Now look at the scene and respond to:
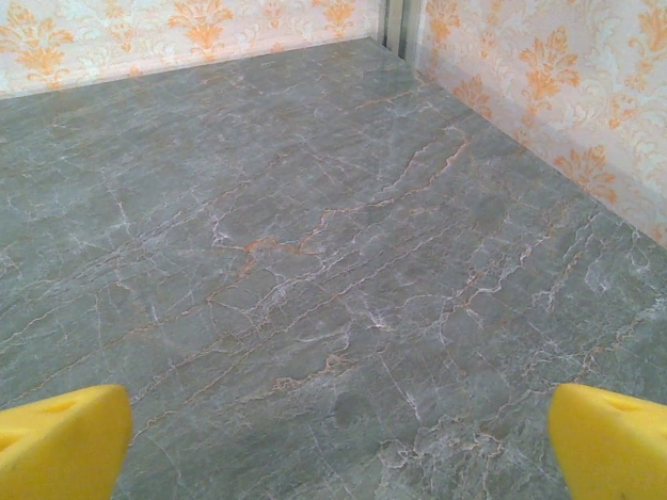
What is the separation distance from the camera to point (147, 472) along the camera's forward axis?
151 millimetres

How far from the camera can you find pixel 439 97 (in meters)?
0.354

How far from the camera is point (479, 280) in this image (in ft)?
0.697

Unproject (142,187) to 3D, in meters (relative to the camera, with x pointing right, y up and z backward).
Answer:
(-0.123, 0.041, -0.270)

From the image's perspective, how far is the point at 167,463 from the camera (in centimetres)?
15.3

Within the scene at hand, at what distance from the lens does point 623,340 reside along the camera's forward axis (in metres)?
0.187

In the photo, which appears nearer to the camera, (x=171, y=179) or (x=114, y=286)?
(x=114, y=286)

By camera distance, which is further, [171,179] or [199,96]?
[199,96]

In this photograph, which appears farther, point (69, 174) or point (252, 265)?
point (69, 174)

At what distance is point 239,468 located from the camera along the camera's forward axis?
152 mm

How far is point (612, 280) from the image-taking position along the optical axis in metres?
0.212

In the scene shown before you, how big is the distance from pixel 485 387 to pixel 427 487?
1.88 inches

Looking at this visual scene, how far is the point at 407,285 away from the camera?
211mm

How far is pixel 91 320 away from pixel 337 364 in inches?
4.69

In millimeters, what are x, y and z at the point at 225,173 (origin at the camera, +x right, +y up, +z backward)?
(-72, 51, -279)

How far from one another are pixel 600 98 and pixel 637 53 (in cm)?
3.5

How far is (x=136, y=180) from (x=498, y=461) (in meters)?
0.258

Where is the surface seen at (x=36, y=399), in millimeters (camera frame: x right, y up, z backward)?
(-121, -61, -171)

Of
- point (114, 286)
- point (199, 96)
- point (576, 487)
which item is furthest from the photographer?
point (199, 96)

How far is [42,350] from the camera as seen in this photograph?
187mm

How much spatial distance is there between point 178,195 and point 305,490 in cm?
18.8

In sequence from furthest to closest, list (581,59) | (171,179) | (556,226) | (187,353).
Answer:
(581,59) → (171,179) → (556,226) → (187,353)

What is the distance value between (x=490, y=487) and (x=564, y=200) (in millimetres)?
182
